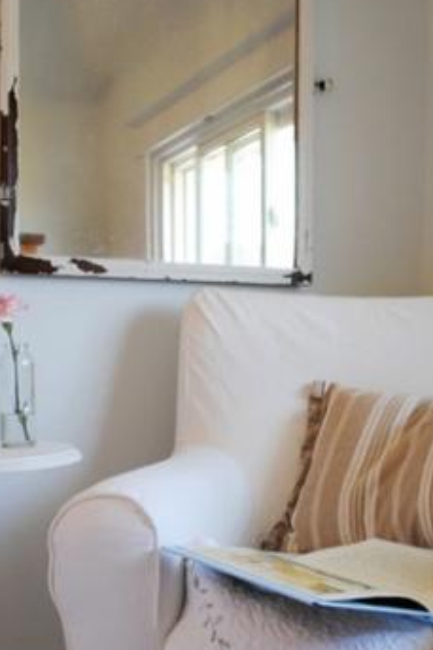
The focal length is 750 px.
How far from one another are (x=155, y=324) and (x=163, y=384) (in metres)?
0.13

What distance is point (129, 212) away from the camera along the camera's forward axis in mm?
1614

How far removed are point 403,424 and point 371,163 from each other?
84 centimetres

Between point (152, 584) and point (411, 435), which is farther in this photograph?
point (411, 435)

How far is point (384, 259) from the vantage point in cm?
190

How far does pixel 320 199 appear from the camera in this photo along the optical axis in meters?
1.83

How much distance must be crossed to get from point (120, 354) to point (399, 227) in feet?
2.59

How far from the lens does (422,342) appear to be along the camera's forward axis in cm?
151

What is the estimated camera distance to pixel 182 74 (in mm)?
1687

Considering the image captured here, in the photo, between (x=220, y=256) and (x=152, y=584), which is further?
(x=220, y=256)

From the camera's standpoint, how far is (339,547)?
45.2 inches

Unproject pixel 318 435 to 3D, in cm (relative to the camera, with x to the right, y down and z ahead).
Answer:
(18, 20, 134)

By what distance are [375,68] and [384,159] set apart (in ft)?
0.71

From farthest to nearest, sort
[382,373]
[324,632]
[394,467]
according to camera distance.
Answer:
[382,373]
[394,467]
[324,632]

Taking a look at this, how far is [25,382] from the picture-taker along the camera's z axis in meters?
1.38

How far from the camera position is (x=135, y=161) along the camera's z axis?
1627mm

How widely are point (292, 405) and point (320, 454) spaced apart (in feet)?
0.46

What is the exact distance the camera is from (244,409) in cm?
141

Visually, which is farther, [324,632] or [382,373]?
[382,373]

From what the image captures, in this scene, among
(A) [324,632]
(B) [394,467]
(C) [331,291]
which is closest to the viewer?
(A) [324,632]

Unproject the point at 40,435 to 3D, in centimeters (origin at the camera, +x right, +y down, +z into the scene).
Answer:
(-37, 23, 154)

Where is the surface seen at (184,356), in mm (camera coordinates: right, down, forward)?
(-64, 62, 1482)

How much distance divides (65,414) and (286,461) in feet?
1.62
